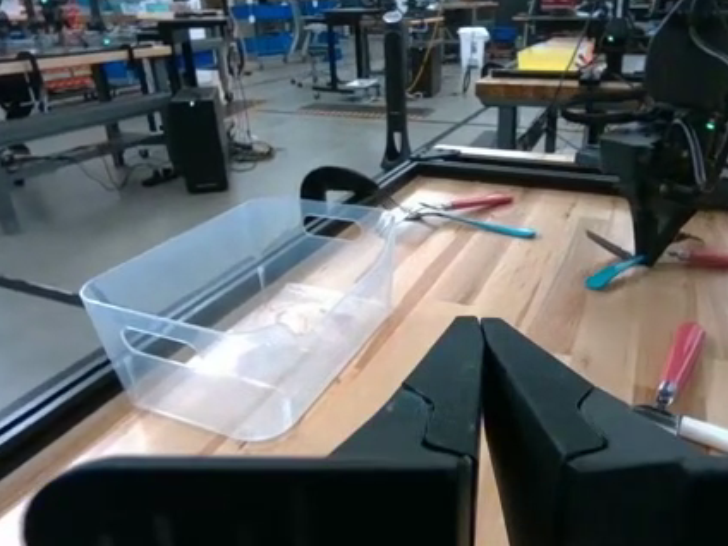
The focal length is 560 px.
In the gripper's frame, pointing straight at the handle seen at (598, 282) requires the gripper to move down.
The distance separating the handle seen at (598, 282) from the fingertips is 41.4 cm.
